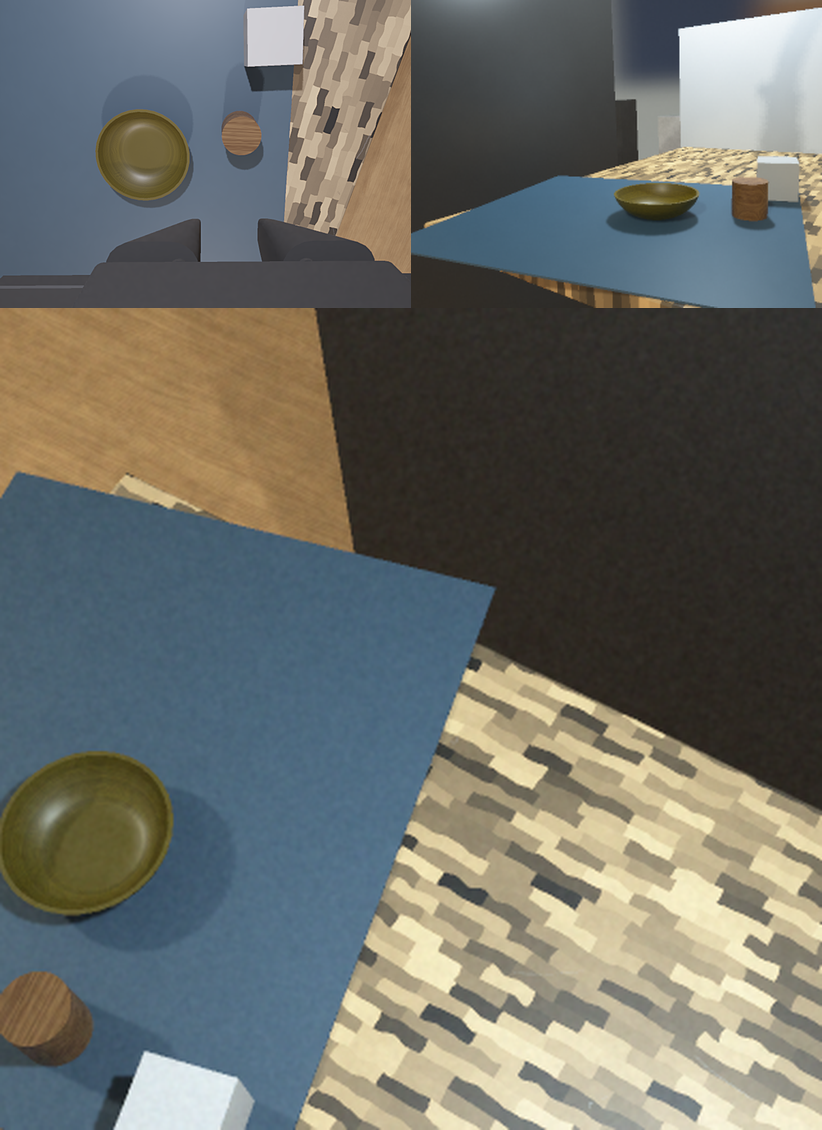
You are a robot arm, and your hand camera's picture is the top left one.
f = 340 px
What is the true 3D distance from the bowl at (142, 155) to pixel (49, 263)?
[A] 8.2 inches
[B] 15.8 inches
Answer: A
What is the true 3D distance from the cylinder at (240, 133) to the cube at (273, 36)?
[A] 0.8 inches
[B] 0.4 inches
[C] 1.9 inches
[D] 4.0 inches
Answer: D
What is the true 3D distance from pixel (329, 126) to pixel (63, 206)?
[A] 24.1 inches
[B] 4.5 inches
[C] 13.8 inches
[D] 7.9 inches
Answer: C
What is the true 3D distance from pixel (206, 136) to pixel (237, 71)?
[A] 4.8 inches
[B] 3.3 inches
Answer: B
What is the true 3D distance from pixel (255, 196) to pixel (27, 40)?
[A] 12.9 inches
[B] 25.0 inches
Answer: A
If you measured from the camera, would the cube at (273, 36) or the bowl at (142, 155) be closer?
[A] the cube
[B] the bowl
Answer: A
Say how much deeper pixel (255, 196) sits than the cylinder at (240, 133).
[A] 1.3 inches
[B] 5.1 inches
[C] 10.2 inches
[D] 2.6 inches
Answer: D
Tell me: pixel (237, 71) or pixel (49, 263), which is nearer the camera?
[A] pixel (237, 71)
[B] pixel (49, 263)
Answer: A
